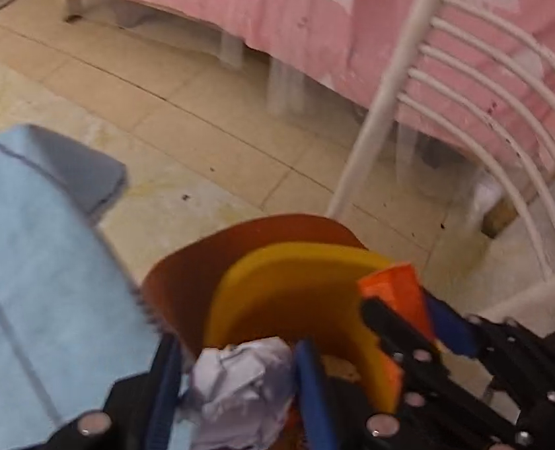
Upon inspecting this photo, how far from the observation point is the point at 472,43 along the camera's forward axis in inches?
14.58

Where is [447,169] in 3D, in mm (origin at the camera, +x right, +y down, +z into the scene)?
(610, -205, 1364)

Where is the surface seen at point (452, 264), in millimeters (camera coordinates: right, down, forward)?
(551, 116, 1190)

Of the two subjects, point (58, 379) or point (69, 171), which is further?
point (69, 171)

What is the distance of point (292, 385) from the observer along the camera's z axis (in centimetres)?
11.1

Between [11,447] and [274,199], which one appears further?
[274,199]

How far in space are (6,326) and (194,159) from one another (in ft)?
3.514

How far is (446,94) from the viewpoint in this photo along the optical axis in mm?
424

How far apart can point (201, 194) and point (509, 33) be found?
3.122 feet

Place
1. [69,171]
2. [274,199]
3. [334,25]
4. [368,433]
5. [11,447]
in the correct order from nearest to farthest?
[368,433] < [11,447] < [69,171] < [334,25] < [274,199]

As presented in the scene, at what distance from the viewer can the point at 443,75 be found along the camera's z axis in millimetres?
978

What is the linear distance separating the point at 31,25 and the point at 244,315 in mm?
1871

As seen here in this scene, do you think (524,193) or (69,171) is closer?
(69,171)

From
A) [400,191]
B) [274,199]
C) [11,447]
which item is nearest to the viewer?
[11,447]

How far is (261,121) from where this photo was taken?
4.412ft

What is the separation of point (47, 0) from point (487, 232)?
2.252 meters

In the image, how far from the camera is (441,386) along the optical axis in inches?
5.94

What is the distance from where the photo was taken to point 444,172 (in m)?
1.359

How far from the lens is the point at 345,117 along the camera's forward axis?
4.641ft

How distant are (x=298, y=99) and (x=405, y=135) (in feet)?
1.184

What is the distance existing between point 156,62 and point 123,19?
0.339m

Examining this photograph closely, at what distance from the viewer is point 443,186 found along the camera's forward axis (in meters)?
1.335

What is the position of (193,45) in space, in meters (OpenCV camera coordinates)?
(-0.302, -0.684, 1.411)
